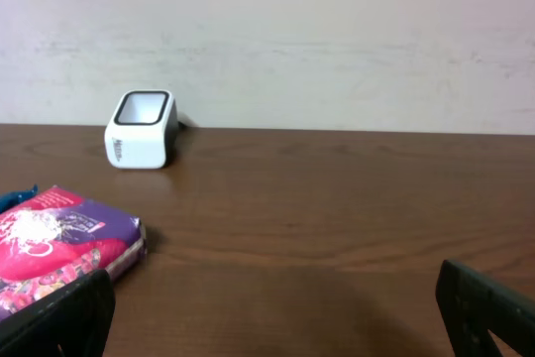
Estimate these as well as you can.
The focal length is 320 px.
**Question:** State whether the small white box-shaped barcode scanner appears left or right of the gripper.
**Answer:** Left

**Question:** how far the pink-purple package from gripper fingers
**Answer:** Roughly 9.6 inches

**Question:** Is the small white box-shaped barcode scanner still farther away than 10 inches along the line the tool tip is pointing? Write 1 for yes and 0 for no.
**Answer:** 1

